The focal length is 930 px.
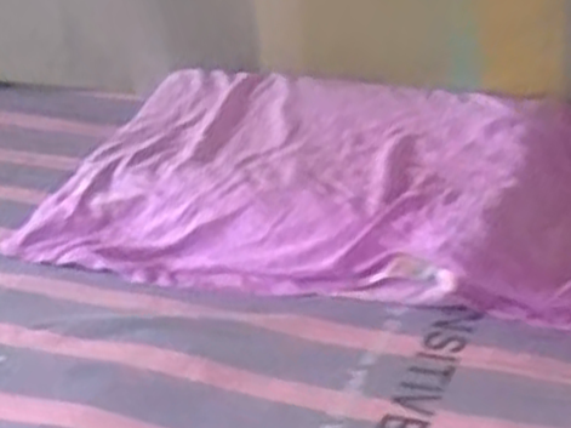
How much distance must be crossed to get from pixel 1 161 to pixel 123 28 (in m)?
0.28

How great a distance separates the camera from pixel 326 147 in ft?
3.84

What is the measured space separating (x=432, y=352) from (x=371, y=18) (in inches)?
25.22

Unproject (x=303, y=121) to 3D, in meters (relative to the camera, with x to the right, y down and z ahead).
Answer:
(0.023, -0.118, 1.192)

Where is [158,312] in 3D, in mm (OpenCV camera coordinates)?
(-139, 107, 1029)

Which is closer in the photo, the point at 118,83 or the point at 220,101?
the point at 220,101

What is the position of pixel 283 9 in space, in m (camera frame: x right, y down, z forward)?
(-0.004, -0.311, 1.410)

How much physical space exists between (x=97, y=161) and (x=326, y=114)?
29.8 cm

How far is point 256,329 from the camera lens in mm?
996

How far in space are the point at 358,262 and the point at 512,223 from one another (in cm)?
17.4

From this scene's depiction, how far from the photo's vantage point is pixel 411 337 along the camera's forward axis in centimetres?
96.1

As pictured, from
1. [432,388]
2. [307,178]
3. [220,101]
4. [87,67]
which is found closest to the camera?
[432,388]

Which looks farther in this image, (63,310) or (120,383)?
(63,310)

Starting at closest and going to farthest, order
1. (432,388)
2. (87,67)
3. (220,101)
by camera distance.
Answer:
(432,388)
(220,101)
(87,67)

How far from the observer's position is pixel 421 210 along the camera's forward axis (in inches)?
40.55

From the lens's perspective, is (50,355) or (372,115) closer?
(50,355)

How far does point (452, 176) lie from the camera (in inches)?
42.81

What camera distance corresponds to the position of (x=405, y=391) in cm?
89.6

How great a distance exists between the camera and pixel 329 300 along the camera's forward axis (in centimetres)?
101.9

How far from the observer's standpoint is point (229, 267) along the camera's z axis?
42.53 inches

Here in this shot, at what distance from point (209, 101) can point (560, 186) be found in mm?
485

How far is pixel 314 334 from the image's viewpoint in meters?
0.98

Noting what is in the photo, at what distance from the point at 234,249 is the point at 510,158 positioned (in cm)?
34.6
